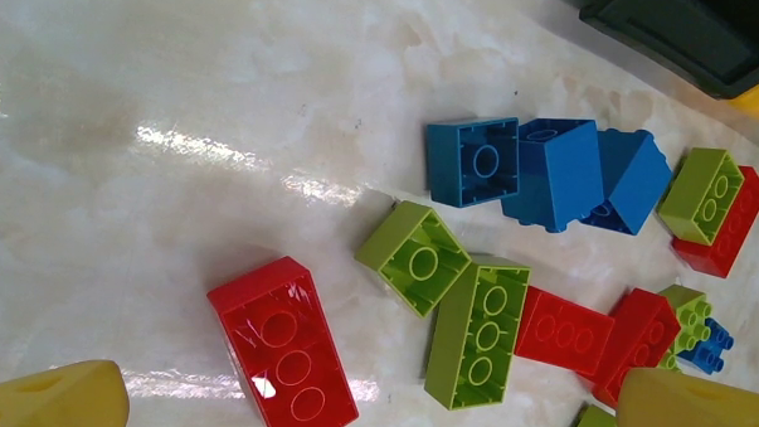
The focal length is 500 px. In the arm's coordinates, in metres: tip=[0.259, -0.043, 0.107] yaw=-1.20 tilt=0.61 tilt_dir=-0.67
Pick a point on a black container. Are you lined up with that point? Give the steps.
Black container: pixel (708, 25)
Where the gripper would land if lowered vertically: (244, 278)
Offset right in the picture ≈ 0.198 m
Offset up in the picture ≈ 0.095 m
Picture right, in the arm's axes = (cos(yaw), sin(yaw)) = (cos(-1.20), sin(-1.20)) = (0.362, -0.932)
Picture up, in the arm's axes = (-sin(yaw), cos(yaw)) = (0.932, 0.362)
Move = offset right × picture right + offset up × picture up = 0.198 × (0.362, -0.932) + 0.095 × (0.932, 0.362) = (0.160, -0.150) m
Target = tip + move = (0.259, -0.043) + (0.160, -0.150) = (0.419, -0.193) m
Distance to move = √(0.160² + (-0.150)²) = 0.219 m
Lined up (within 0.02 m)? 0.219 ≥ 0.02, so no
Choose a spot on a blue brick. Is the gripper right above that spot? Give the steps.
Blue brick: pixel (472, 155)
Where the gripper would land if lowered vertically: (244, 278)
Offset right in the picture ≈ 0.089 m
Offset up in the picture ≈ 0.038 m
Picture right, in the arm's axes = (cos(yaw), sin(yaw)) = (cos(-1.20), sin(-1.20)) = (0.362, -0.932)
Picture up, in the arm's axes = (-sin(yaw), cos(yaw)) = (0.932, 0.362)
Move = offset right × picture right + offset up × picture up = 0.089 × (0.362, -0.932) + 0.038 × (0.932, 0.362) = (0.068, -0.069) m
Target = tip + move = (0.259, -0.043) + (0.068, -0.069) = (0.327, -0.112) m
Distance to move = √(0.068² + (-0.069)²) = 0.097 m
Lined up (within 0.02 m)? 0.097 ≥ 0.02, so no
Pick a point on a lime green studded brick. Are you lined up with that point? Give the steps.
Lime green studded brick: pixel (481, 309)
Where the gripper would land if lowered vertically: (244, 278)
Offset right in the picture ≈ 0.098 m
Offset up in the picture ≈ -0.026 m
Picture right, in the arm's axes = (cos(yaw), sin(yaw)) = (cos(-1.20), sin(-1.20)) = (0.362, -0.932)
Picture up, in the arm's axes = (-sin(yaw), cos(yaw)) = (0.932, 0.362)
Move = offset right × picture right + offset up × picture up = 0.098 × (0.362, -0.932) + (-0.026) × (0.932, 0.362) = (0.011, -0.101) m
Target = tip + move = (0.259, -0.043) + (0.011, -0.101) = (0.270, -0.144) m
Distance to move = √(0.011² + (-0.101)²) = 0.102 m
Lined up (within 0.02 m)? 0.102 ≥ 0.02, so no
